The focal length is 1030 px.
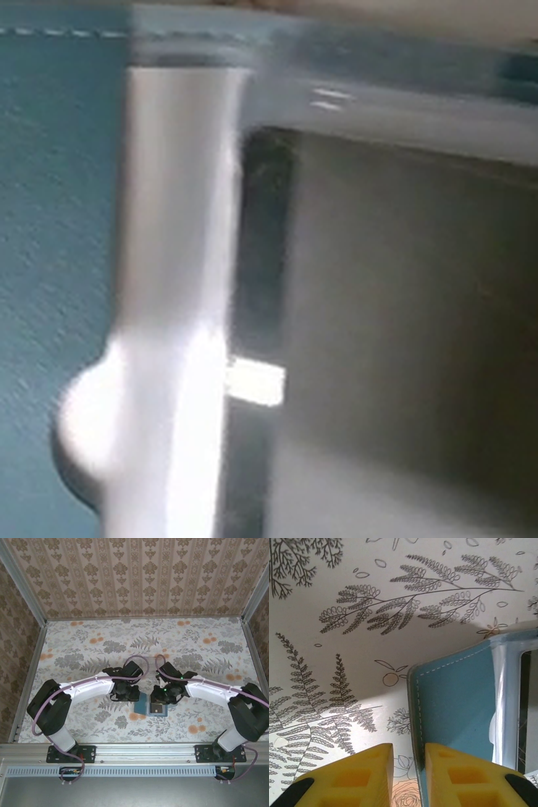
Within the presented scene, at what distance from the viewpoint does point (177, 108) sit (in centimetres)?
11.3

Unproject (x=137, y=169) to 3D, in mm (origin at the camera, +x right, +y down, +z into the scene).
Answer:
(-15, -11, 115)

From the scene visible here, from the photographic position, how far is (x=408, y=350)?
10.4cm

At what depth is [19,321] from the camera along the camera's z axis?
0.12m

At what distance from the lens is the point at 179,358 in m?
0.12

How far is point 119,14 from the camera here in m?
0.11

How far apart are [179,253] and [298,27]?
2.8 cm

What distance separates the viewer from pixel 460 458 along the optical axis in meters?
0.11

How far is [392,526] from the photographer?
0.368ft

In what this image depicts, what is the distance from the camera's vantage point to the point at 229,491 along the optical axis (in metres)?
0.12

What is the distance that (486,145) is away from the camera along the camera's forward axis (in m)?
0.10

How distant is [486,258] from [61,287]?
0.166 feet

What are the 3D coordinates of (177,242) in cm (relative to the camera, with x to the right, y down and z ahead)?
(-1.1, -0.3, 11.8)

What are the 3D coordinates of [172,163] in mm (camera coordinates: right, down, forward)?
(-11, -12, 115)

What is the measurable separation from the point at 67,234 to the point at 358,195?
1.43 inches

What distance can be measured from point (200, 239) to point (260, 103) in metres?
0.02
